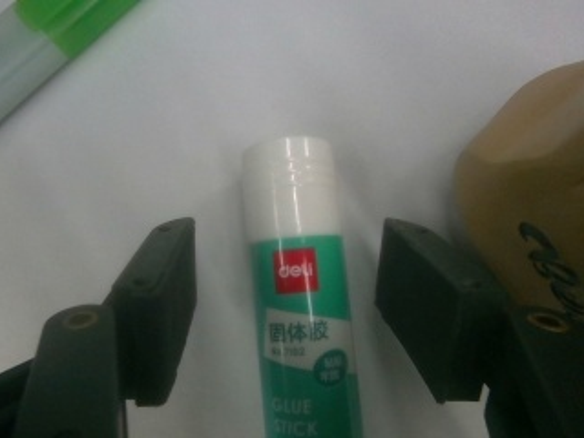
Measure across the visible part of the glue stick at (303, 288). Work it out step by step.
Physical span ≈ 2.3 cm
Edges: (256, 293), (346, 285)
Apparent span = √((346 − 256)² + (293 − 285)²) = 90 px
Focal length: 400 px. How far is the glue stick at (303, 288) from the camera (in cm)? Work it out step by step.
Distance = focal length × physical span ÷ apparent span = 400 × 2.3 ÷ 90 = 10.2 cm
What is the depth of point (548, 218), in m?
0.078
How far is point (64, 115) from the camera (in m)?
0.137
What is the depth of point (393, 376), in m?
0.115
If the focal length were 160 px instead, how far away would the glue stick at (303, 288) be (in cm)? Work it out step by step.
Distance = focal length × physical span ÷ apparent span = 160 × 2.3 ÷ 90 = 4.1 cm
